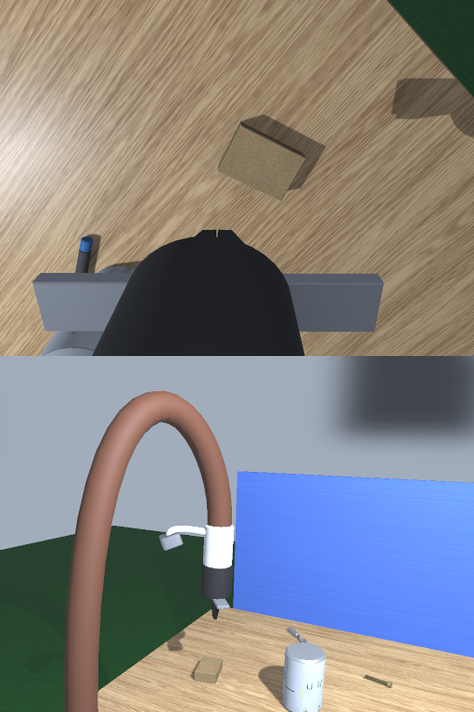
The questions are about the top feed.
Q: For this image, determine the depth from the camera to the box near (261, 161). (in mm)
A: 276 mm
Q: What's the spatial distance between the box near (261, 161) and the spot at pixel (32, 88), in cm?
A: 20.5 cm
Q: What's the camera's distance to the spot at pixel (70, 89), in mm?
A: 275 mm
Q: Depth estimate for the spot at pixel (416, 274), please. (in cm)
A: 34.1 cm
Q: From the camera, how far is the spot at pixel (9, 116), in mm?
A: 282 mm
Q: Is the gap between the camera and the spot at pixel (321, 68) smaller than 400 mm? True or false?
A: true
